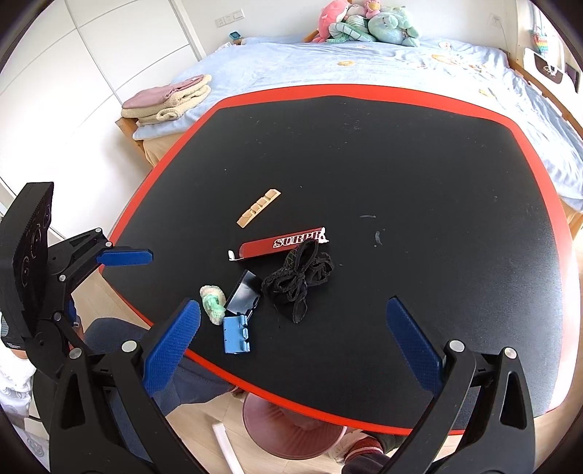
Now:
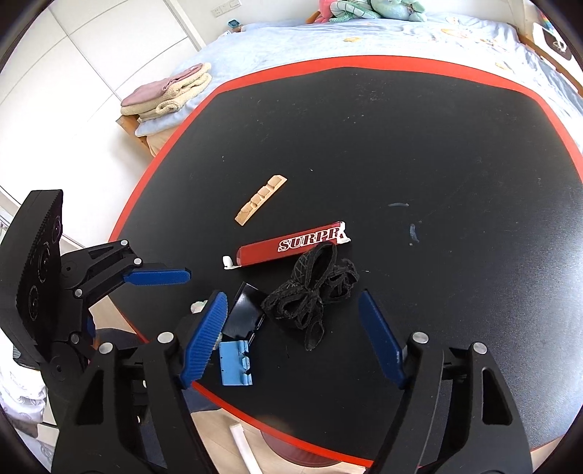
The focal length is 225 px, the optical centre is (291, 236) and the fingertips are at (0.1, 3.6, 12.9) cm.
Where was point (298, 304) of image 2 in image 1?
[289, 282]
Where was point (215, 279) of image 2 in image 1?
[219, 269]
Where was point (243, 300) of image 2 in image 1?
[244, 285]
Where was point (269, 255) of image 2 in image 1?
[266, 250]
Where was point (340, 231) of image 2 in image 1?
[321, 234]
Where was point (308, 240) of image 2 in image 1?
[296, 239]
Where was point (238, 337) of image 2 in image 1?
[239, 313]
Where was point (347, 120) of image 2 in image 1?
[332, 146]
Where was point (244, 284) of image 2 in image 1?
[246, 271]
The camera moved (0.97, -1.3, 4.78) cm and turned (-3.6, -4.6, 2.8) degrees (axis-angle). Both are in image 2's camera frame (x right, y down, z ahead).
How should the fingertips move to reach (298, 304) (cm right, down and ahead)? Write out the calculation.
In image 1: (289, 282)
Lens distortion: small
Without the rotation = (289, 282) rotated by (3.6, 4.6, -2.8) degrees = (309, 267)
Shift in y = 267 - 304 = -37 px
Pixels from centre = 267 - 236 = 31 px
Depth = (focal length * move down - pixels from centre * move ahead) / shift = (225 * (-1.3) - 31 * 4.78) / (-37) = (-292.5 - 148.18) / (-37) = -440.68 / (-37) = 11.9 cm
Right of the camera = (x - centre x) * depth / focal length = (298 - 291) * 11.9 / 225 = 0.4 cm
Down from the camera = (y - centre y) * depth / focal length = (304 - 236) * 11.9 / 225 = 3.6 cm
From the fingertips = (right, down, depth) - fingertips = (0.4, 3.6, 11.9) - (0.1, 3.6, 12.9) = (0.3, 0.0, -1.0) cm
Would closing now pinch that exact spot? yes
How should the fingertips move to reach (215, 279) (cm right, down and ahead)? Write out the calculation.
In image 1: (219, 269)
Lens distortion: small
Without the rotation = (219, 269) rotated by (3.6, 4.6, -2.8) degrees = (240, 257)
Shift in x = 240 - 215 = 25 px
Pixels from centre = 240 - 291 = -51 px
Depth = (focal length * move right - pixels from centre * move ahead) / shift = (225 * 0.97 - (-51) * 4.78) / 25 = (218.25 - (-243.78)) / 25 = 462.03 / 25 = 18.5 cm
Right of the camera: about -6.6 cm
Down from the camera: about 3.7 cm
From the fingertips = (right, down, depth) - fingertips = (-6.6, 3.7, 18.5) - (0.1, 3.6, 12.9) = (-6.7, 0.1, 5.6) cm
Would closing now pinch that exact spot? no
